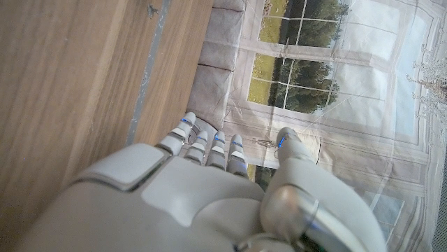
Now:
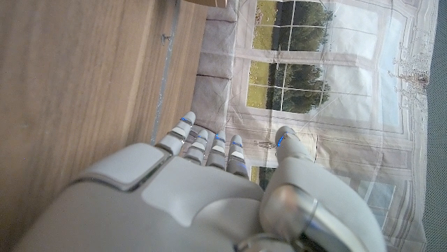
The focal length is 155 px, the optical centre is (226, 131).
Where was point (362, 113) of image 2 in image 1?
[373, 118]
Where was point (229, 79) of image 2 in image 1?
[231, 71]
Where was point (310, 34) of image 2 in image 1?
[321, 29]
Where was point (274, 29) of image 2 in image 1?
[282, 21]
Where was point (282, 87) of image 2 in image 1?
[287, 83]
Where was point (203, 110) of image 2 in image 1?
[202, 101]
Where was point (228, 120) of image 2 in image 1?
[227, 114]
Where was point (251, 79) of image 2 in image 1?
[254, 73]
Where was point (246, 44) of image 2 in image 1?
[252, 35]
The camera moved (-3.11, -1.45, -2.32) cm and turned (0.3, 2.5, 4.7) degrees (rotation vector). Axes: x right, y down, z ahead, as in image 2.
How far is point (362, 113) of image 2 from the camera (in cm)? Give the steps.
Match in image 1: (373, 118)
Lens distortion: small
Corrected for the turn = (373, 118) rotated by (-0.3, -2.5, -4.7) degrees = (359, 108)
Disparity in y = 108 - 113 = -5 px, too small to triangulate
Estimated depth ≈ 51.9 cm
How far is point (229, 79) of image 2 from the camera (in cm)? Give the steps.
Match in image 1: (231, 71)
Lens distortion: small, but non-square pixels can throw off triangulation
Estimated depth ≈ 54.3 cm
